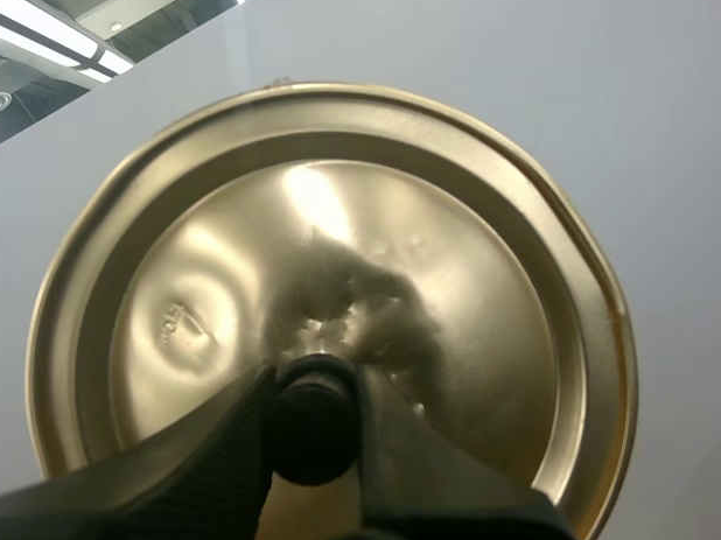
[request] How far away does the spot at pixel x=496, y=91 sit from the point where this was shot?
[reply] The depth is 0.393 meters.
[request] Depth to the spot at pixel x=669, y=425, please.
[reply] 0.409 meters, roughly.
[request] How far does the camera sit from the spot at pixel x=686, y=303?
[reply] 0.383 meters.
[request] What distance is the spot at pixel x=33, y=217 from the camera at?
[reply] 0.435 meters or so.
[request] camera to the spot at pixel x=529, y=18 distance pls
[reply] Maybe 0.393 meters.
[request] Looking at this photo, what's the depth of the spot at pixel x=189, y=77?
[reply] Close to 0.422 meters.
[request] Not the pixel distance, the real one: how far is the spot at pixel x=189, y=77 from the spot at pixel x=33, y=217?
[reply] I get 0.203 meters.
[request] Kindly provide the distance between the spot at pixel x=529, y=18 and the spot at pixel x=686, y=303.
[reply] Around 0.282 meters.
